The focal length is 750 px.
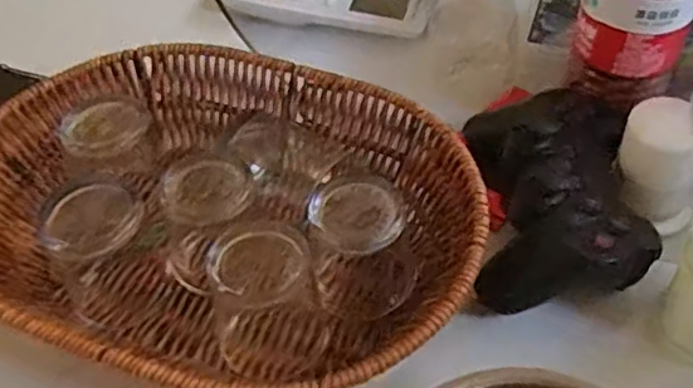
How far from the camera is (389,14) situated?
1.865ft

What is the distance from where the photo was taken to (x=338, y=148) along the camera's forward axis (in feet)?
1.462

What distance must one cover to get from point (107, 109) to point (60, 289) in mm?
100

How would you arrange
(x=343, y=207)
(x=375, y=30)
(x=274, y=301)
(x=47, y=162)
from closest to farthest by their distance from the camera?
(x=343, y=207) → (x=274, y=301) → (x=47, y=162) → (x=375, y=30)

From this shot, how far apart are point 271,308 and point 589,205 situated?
173mm

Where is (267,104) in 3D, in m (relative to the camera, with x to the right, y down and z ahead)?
(-0.048, -0.054, 0.454)

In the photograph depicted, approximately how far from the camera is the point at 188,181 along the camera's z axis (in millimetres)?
377

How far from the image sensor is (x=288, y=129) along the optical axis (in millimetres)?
451

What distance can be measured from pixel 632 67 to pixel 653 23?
3.1 centimetres

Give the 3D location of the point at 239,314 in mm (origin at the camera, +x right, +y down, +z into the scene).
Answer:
(-55, 62, 388)

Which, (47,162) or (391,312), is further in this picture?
(47,162)

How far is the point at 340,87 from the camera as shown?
0.432 meters

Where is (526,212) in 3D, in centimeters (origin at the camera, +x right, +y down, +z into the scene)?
(9.6, 1.0, 39.4)

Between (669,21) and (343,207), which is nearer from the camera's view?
(343,207)

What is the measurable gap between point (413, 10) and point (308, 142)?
6.80 inches

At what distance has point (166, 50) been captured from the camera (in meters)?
0.461

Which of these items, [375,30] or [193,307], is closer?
[193,307]

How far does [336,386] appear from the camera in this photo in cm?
30.3

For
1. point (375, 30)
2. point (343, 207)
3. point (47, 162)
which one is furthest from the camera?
point (375, 30)

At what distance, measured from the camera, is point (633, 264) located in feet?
1.238

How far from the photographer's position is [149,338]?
1.280 feet

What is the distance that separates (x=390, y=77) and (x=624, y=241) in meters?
0.238
